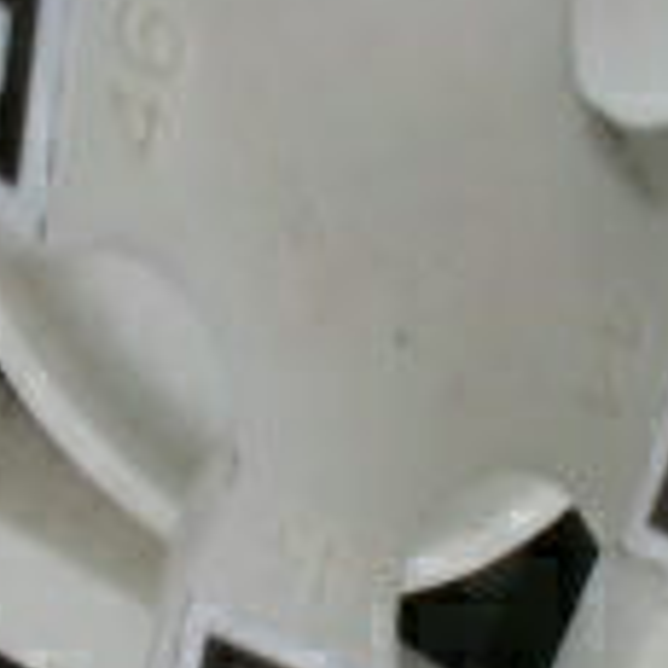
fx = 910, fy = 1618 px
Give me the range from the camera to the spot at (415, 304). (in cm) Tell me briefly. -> About 9.7cm.
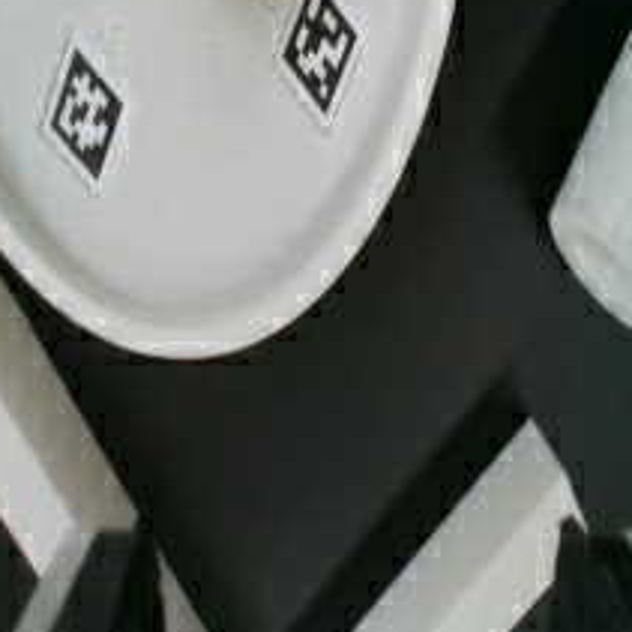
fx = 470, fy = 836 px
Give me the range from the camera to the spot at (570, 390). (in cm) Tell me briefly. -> About 20.4cm.
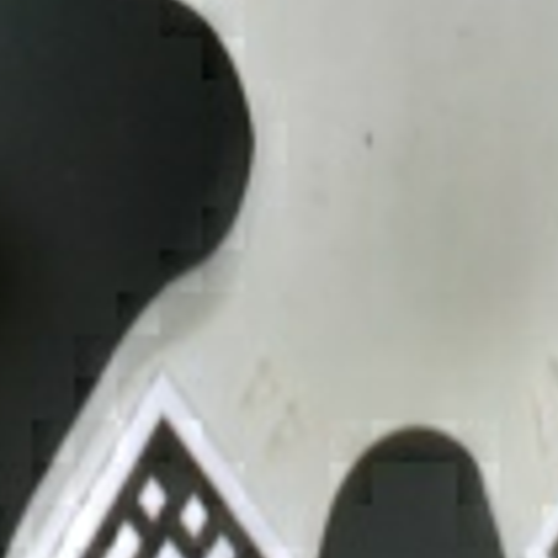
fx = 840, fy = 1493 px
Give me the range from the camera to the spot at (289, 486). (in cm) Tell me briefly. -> About 11.0cm.
